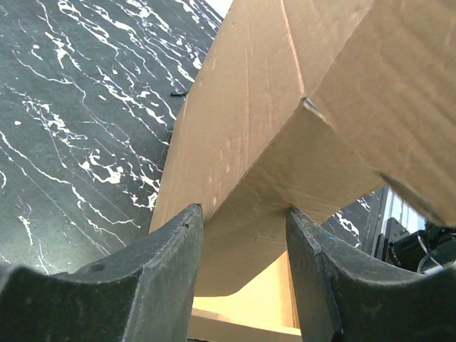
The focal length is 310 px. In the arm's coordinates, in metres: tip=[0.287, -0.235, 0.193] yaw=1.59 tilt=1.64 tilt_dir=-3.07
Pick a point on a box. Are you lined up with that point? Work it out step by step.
Box: pixel (355, 95)
Spot straight below the gripper: (243, 210)
Error right in the image ≈ -0.008 m (measured parallel to the ground, though from here the point appears right of the landing spot)
Error up in the image ≈ -0.008 m (measured parallel to the ground, though from here the point appears above the landing spot)
Image right, in the arm's axes = (cos(yaw), sin(yaw)) = (cos(1.59), sin(1.59)) = (-0.019, 1.000)
Image up, in the arm's axes = (-sin(yaw), cos(yaw)) = (-1.000, -0.019)
Move = error right × image right + error up × image up = -0.008 × (-0.019, 1.000) + (-0.008) × (-1.000, -0.019) = (0.008, -0.008) m
Goal = tip + move = (0.287, -0.235) + (0.008, -0.008) = (0.295, -0.243) m
Length of the move = √(0.008² + (-0.008)²) = 0.011 m
Lined up (within 0.02 m)? 0.011 < 0.02, so yes
